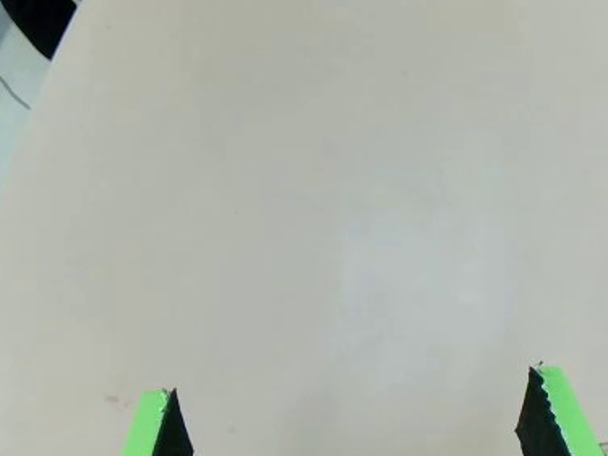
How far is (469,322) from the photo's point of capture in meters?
0.36

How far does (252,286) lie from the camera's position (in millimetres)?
399

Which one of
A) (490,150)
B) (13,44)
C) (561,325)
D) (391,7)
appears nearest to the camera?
(561,325)

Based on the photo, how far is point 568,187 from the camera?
371 mm

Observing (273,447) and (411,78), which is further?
(411,78)

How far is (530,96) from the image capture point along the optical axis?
39.2cm

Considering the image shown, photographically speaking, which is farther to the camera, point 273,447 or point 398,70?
point 398,70

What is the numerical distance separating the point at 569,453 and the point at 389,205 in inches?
11.84

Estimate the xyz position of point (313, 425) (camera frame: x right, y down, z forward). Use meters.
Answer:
(0.006, 0.128, 0.366)

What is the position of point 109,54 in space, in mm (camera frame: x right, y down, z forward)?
(-169, -151, 478)

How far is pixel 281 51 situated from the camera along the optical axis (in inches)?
17.44

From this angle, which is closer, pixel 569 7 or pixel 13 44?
pixel 569 7

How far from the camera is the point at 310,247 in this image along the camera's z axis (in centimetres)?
39.8

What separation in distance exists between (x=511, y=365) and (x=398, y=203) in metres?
0.13

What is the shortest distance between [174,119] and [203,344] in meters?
0.17

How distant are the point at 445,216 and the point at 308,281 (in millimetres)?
101

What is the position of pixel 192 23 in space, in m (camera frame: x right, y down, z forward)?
(-0.094, -0.171, 0.468)

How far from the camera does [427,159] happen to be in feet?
1.30

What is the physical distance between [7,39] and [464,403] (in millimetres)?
1962

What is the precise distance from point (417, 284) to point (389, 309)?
24mm

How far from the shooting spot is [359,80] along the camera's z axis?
42.2 cm

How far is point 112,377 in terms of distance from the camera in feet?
1.32

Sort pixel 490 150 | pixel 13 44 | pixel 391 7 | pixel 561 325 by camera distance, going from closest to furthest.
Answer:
pixel 561 325 < pixel 490 150 < pixel 391 7 < pixel 13 44
